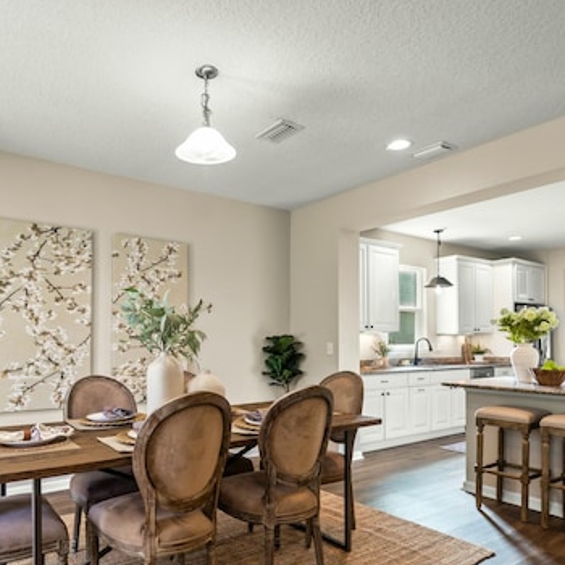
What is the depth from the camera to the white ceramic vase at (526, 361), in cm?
400.4
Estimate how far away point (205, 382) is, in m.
2.52
